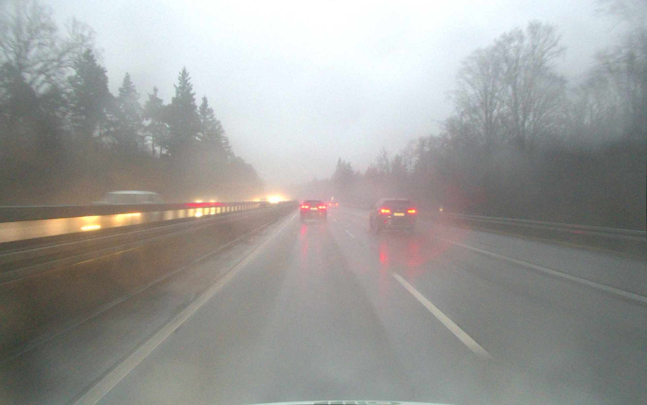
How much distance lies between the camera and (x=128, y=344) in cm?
567

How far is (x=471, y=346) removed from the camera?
6.02m

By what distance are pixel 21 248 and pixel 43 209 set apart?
2.52ft

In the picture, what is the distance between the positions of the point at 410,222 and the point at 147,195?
11.5 m

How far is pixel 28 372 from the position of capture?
4860 mm

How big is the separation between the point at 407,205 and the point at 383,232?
5.21ft

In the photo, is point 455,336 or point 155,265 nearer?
point 455,336

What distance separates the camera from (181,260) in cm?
1156

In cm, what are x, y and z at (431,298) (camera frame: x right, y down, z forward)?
(161, 149, 852)

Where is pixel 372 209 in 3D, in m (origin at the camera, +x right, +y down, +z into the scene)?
(1.95, 0.42, 24.43)

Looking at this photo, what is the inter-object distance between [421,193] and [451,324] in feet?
58.5

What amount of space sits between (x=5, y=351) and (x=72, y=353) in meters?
0.91

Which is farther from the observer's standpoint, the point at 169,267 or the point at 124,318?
the point at 169,267

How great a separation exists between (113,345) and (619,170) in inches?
1007

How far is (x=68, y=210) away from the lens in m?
8.06

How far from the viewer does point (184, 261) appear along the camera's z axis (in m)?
11.7

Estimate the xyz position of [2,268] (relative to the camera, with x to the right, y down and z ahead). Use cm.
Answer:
(-367, 74, 612)

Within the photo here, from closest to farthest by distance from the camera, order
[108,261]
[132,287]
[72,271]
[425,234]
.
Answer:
[132,287] < [72,271] < [108,261] < [425,234]

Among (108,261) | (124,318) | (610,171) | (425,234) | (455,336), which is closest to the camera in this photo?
(455,336)

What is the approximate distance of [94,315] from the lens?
6577 mm

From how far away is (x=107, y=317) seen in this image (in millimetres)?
6875

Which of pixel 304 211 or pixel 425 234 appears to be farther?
pixel 304 211

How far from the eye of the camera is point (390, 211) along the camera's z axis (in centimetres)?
2442
